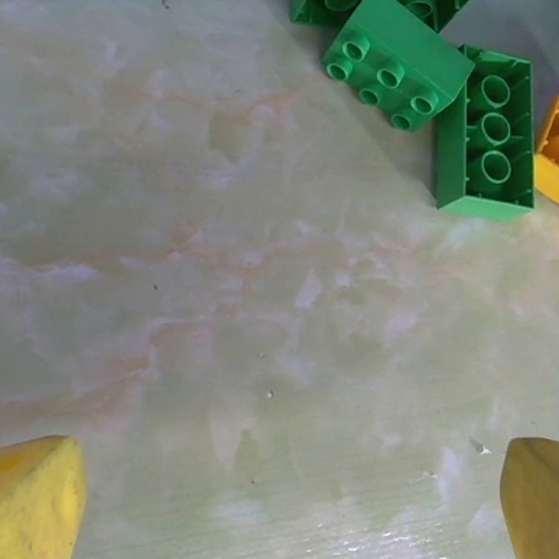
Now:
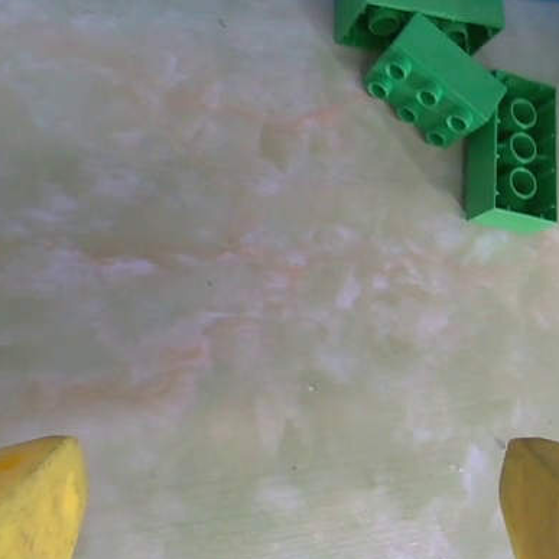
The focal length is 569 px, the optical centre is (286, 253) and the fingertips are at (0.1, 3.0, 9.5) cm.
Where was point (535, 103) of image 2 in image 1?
[508, 79]
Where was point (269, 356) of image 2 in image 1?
[223, 362]
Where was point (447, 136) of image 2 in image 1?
[412, 119]
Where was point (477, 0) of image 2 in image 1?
out of view
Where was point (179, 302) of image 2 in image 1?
[123, 308]
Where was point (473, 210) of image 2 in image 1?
[443, 197]
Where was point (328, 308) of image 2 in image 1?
[287, 308]
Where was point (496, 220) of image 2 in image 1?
[469, 207]
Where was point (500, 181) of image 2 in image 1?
[470, 166]
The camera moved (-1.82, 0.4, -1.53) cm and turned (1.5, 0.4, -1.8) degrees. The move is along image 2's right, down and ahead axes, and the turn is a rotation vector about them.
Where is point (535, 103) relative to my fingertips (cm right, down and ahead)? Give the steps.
In image 1: (508, 79)
Lens distortion: small
Without the rotation = (508, 79) rotated by (-1.5, -0.4, 1.8) degrees = (507, 103)
Disparity in x = 507 - 535 = -28 px
Pixels from centre = 507 - 286 = 221 px
Depth = (focal length * move right - pixels from centre * move ahead) / disparity = (569 * (-1.82) - 221 * (-1.53)) / (-28) = (-1035.58 - (-338.13)) / (-28) = -697.45 / (-28) = 24.9 cm
Right of the camera = (x - centre x) * depth / focal length = (535 - 286) * 24.9 / 569 = 10.9 cm
Down from the camera = (y - centre y) * depth / focal length = (103 - 253) * 24.9 / 569 = -6.6 cm
From the fingertips = (right, down, depth) - fingertips = (10.9, -6.6, 24.9) - (0.1, 3.0, 9.5) = (10.8, -9.6, 15.4) cm
If I closed now, would that point be between the fingertips? no
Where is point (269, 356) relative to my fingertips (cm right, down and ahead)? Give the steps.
In image 1: (223, 362)
Lens distortion: small
Without the rotation = (223, 362) rotated by (-1.5, -0.4, 1.8) degrees = (215, 376)
Disparity in x = 215 - 269 = -54 px
Pixels from centre = 215 - 286 = -71 px
Depth = (focal length * move right - pixels from centre * move ahead) / disparity = (569 * (-1.82) - (-71) * (-1.53)) / (-54) = (-1035.58 - 108.63) / (-54) = -1144.21 / (-54) = 21.2 cm
Right of the camera = (x - centre x) * depth / focal length = (269 - 286) * 21.2 / 569 = -0.6 cm
Down from the camera = (y - centre y) * depth / focal length = (356 - 253) * 21.2 / 569 = 3.8 cm
From the fingertips = (right, down, depth) - fingertips = (-0.6, 3.8, 21.2) - (0.1, 3.0, 9.5) = (-0.7, 0.8, 11.7) cm
If I closed now, would that point be between the fingertips? no
